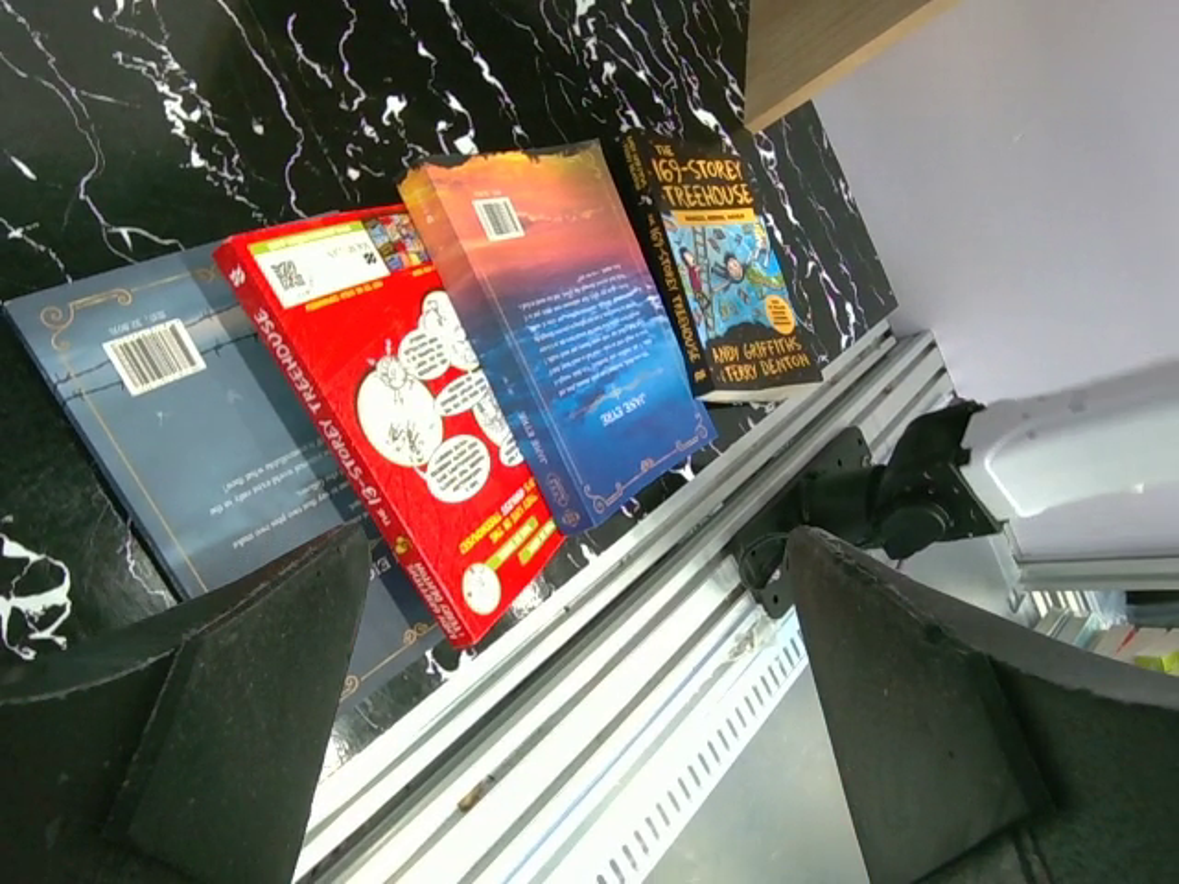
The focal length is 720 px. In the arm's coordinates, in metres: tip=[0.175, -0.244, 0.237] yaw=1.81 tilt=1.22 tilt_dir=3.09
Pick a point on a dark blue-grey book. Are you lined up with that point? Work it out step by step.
Dark blue-grey book: at (181, 406)
Going straight down, the gripper lands at: (277, 588)
Gap right in the image ≈ -0.052 m
Gap up in the image ≈ 0.071 m
Image right, in the arm's axes = (cos(yaw), sin(yaw)) = (cos(1.81), sin(1.81)) = (-0.237, 0.972)
Image up, in the arm's axes = (-sin(yaw), cos(yaw)) = (-0.972, -0.237)
Move = gap right × image right + gap up × image up = -0.052 × (-0.237, 0.972) + 0.071 × (-0.972, -0.237) = (-0.057, -0.067) m
New position = tip + move = (0.175, -0.244) + (-0.057, -0.067) = (0.118, -0.311) m
Distance to move = √((-0.057)² + (-0.067)²) = 0.088 m
Lined up (within 0.02 m)? 0.088 ≥ 0.02, so no
